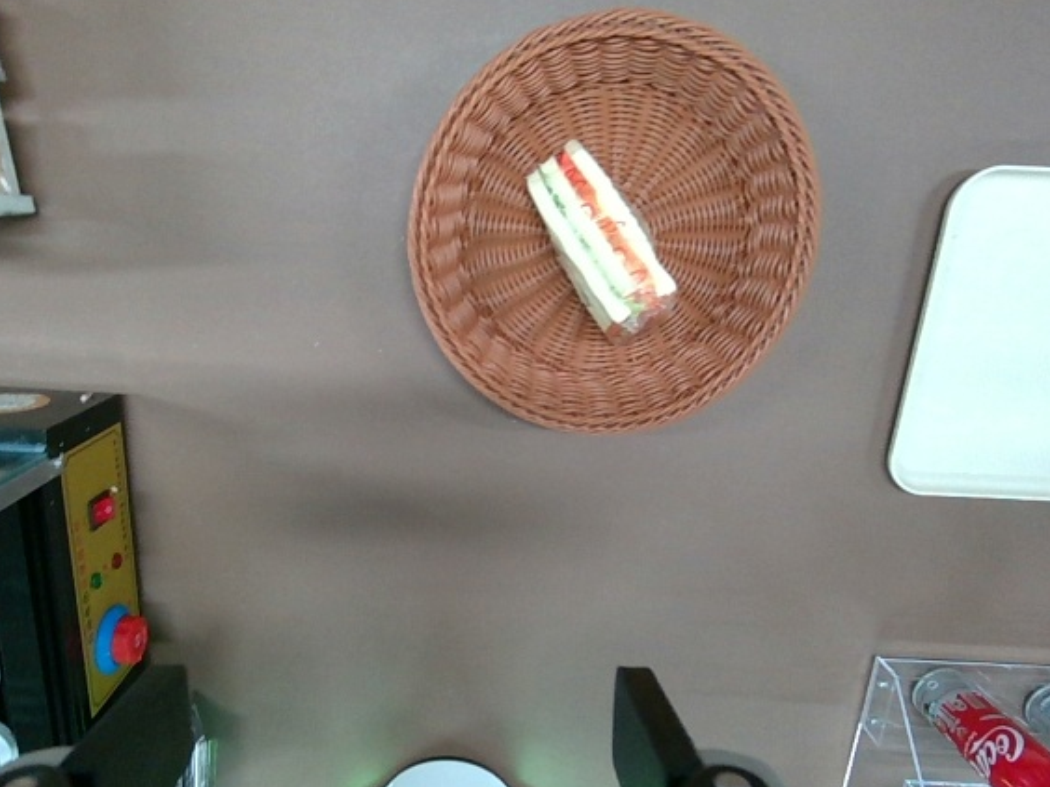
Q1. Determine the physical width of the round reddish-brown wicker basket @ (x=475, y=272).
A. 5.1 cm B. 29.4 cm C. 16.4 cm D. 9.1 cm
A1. B

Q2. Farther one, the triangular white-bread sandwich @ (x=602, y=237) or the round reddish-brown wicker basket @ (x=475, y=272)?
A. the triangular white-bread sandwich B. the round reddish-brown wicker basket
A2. B

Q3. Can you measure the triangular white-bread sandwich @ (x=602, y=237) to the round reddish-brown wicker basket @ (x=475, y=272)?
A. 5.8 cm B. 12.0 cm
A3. B

